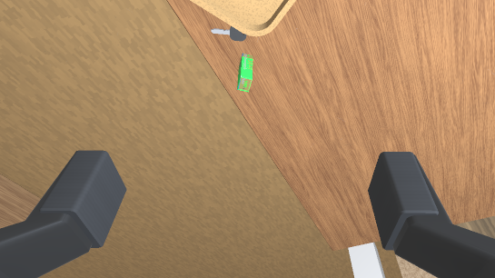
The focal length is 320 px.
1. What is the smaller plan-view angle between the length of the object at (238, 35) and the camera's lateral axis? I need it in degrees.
4
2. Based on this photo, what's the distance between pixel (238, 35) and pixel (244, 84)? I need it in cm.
7.6
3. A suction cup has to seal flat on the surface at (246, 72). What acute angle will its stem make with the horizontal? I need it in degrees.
0
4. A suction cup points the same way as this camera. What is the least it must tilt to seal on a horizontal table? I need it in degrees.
46
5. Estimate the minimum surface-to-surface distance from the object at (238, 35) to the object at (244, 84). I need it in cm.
2.2
